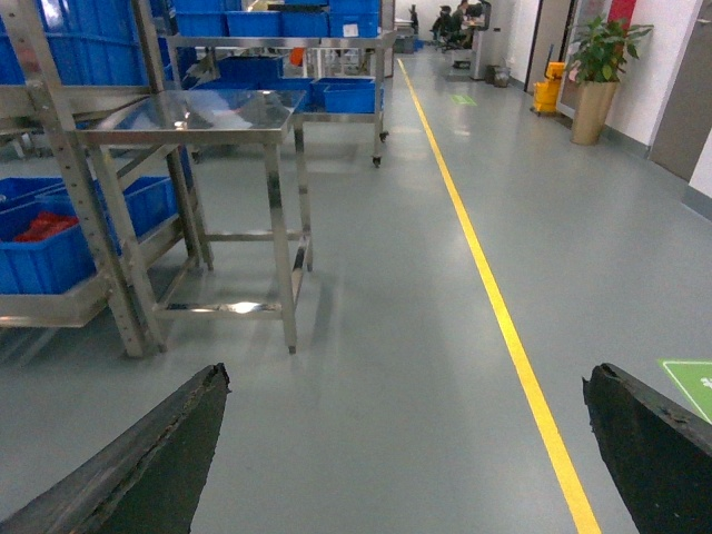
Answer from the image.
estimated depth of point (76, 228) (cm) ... 133
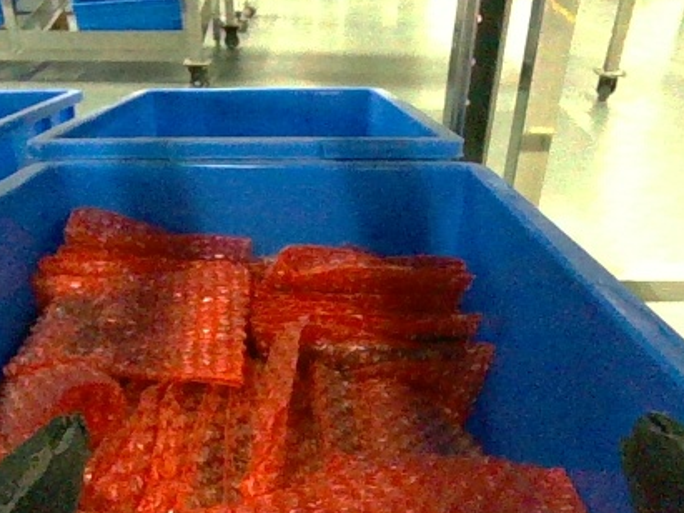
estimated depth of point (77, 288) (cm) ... 44
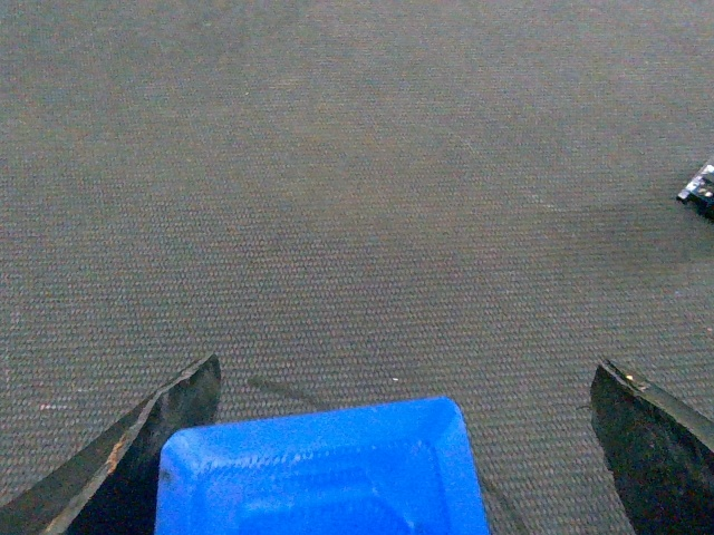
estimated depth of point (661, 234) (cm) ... 17
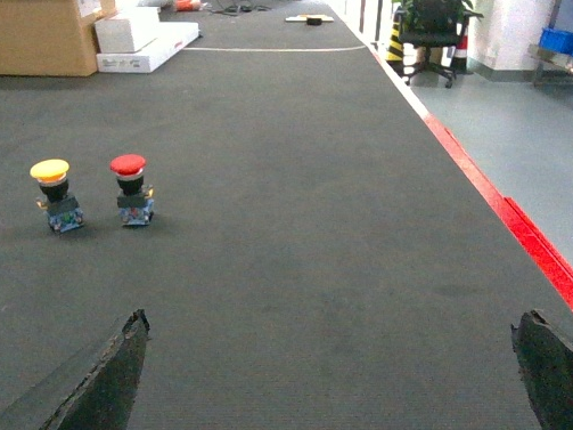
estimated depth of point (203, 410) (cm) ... 33
